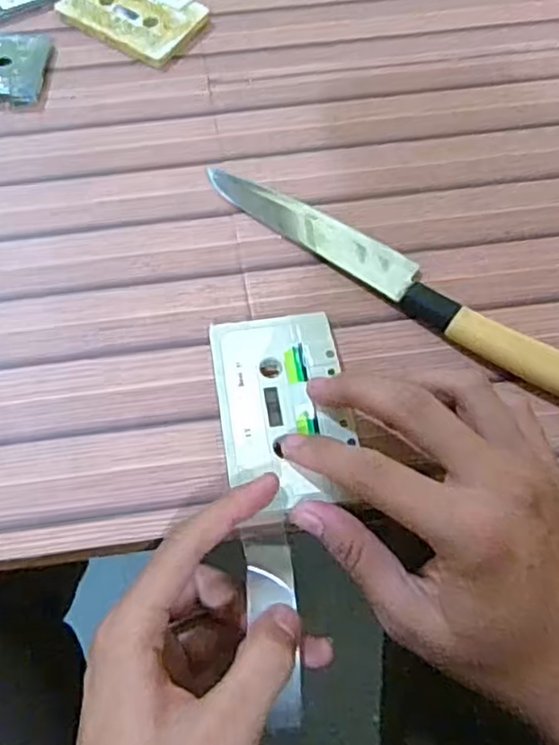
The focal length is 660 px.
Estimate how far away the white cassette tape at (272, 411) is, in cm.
33.0
